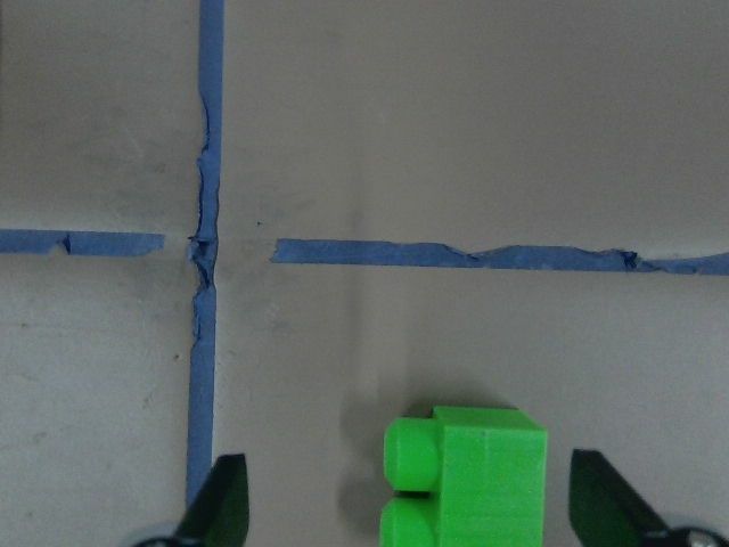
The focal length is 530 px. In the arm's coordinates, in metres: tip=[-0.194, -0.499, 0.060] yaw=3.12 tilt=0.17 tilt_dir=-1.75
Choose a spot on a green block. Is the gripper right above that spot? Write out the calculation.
Green block: pixel (464, 467)
Where the gripper would land: (396, 433)
Gap right in the picture ≈ 0.023 m
Gap up in the picture ≈ -0.011 m
Picture right, in the arm's axes = (cos(yaw), sin(yaw)) = (cos(3.12), sin(3.12)) = (-1.000, 0.022)
Picture up, in the arm's axes = (-sin(yaw), cos(yaw)) = (-0.022, -1.000)
Move = gap right × picture right + gap up × picture up = 0.023 × (-1.000, 0.022) + (-0.011) × (-0.022, -1.000) = (-0.023, 0.012) m
Target = tip + move = (-0.194, -0.499) + (-0.023, 0.012) = (-0.217, -0.487) m
Distance to move = √((-0.023)² + 0.012²) = 0.026 m
Lined up (within 0.02 m)? 0.026 ≥ 0.02, so no
